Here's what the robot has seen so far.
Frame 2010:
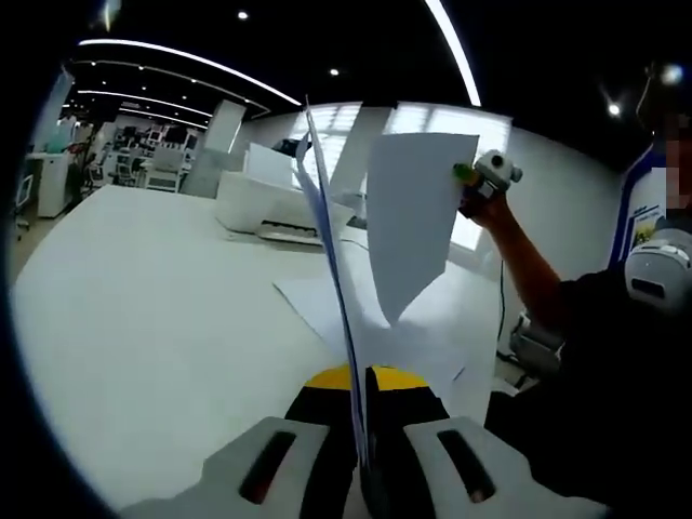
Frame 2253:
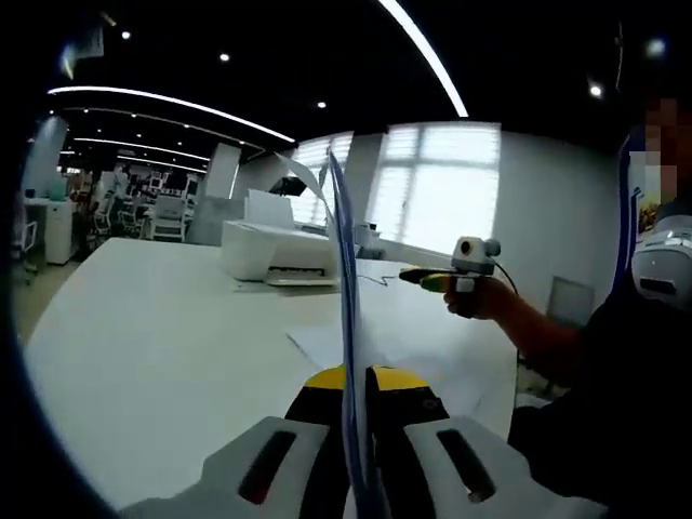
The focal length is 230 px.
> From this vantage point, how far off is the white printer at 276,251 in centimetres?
about 57.5cm
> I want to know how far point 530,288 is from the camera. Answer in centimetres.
about 191.4cm
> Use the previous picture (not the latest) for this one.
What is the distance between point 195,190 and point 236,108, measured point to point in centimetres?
about 469.3cm
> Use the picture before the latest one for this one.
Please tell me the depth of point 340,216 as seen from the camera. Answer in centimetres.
about 75.3cm
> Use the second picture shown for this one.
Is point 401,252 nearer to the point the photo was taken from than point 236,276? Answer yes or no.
no
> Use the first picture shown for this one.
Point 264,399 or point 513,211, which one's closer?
point 264,399
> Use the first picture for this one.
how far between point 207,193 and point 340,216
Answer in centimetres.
about 107.3cm
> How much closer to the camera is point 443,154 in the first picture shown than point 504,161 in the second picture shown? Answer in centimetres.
184.3cm
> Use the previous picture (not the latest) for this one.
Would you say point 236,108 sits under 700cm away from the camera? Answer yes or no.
yes
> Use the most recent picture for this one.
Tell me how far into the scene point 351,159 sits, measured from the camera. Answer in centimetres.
about 345.0cm
